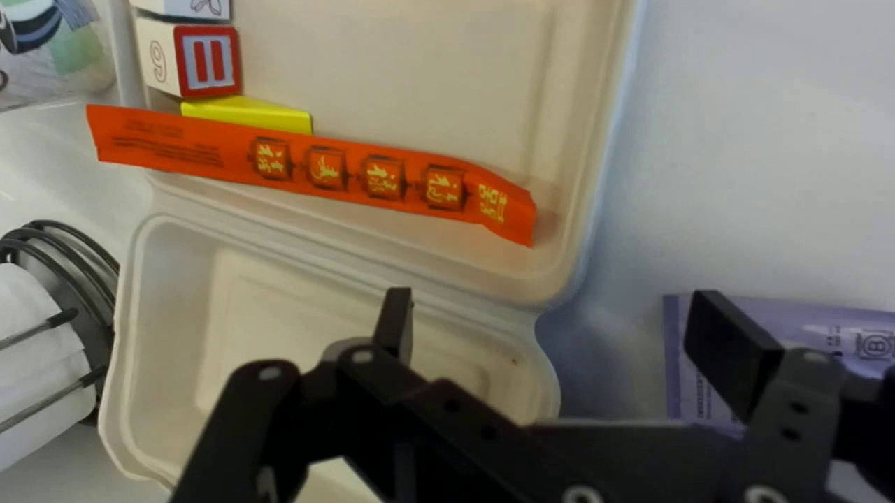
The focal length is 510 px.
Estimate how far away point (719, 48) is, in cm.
17.7
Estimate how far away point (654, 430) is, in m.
0.094
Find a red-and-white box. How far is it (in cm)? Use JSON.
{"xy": [191, 67], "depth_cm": 23.1}
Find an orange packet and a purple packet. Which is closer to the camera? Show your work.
Orange packet: at (396, 179), depth ≈ 22.9 cm
Purple packet: at (847, 332), depth ≈ 18.3 cm
Compare the depths: 18.3 < 22.9
Answer: purple packet
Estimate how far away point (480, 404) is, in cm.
9.2
